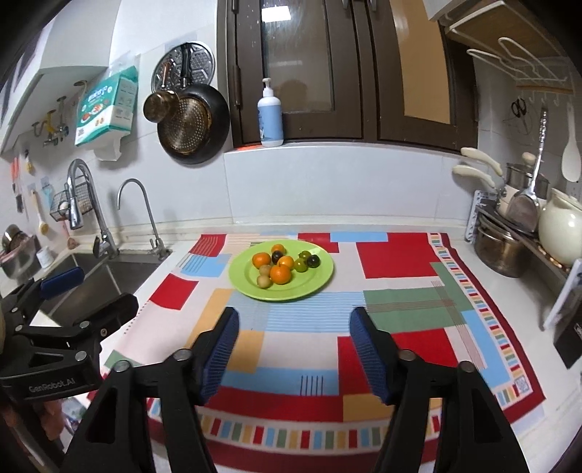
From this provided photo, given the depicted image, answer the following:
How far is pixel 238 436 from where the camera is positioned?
18.7 cm

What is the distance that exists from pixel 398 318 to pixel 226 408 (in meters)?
0.30

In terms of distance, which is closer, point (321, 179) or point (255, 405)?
point (255, 405)

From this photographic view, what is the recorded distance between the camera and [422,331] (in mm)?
304

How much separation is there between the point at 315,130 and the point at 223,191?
0.998 ft

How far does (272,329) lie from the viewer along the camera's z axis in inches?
13.41

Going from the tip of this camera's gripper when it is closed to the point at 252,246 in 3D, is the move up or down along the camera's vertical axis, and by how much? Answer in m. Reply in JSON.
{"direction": "up", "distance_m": 0.047}

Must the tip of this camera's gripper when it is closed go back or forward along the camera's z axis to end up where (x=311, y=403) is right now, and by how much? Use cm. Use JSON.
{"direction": "forward", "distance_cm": 9.9}

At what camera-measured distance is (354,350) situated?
0.29m

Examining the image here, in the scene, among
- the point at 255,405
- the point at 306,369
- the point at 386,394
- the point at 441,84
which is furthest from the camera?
the point at 441,84

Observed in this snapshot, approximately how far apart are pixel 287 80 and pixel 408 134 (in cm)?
36.9

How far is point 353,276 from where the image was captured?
0.45 metres

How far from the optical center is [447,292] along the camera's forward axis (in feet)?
1.23

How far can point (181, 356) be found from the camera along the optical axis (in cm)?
7.2

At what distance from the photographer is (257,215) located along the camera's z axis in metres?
0.61

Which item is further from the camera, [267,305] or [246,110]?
[246,110]

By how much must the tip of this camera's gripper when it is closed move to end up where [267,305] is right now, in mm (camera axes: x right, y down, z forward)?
(-49, 62, 264)

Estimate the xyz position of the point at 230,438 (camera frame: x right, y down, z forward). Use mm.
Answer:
(-75, 219, 184)

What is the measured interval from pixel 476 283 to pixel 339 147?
46.0 cm

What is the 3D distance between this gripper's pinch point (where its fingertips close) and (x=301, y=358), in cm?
19.9

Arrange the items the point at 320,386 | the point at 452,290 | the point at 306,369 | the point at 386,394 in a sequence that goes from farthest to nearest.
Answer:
the point at 452,290 → the point at 306,369 → the point at 320,386 → the point at 386,394

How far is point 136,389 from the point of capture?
54 millimetres

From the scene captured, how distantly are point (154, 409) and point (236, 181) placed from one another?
545 millimetres

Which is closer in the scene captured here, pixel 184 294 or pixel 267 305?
pixel 267 305

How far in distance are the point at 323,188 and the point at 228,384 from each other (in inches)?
19.00

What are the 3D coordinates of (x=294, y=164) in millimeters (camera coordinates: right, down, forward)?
(-1, -214, 532)

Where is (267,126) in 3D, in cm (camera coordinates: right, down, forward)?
(-6.8, -30.7, 49.4)
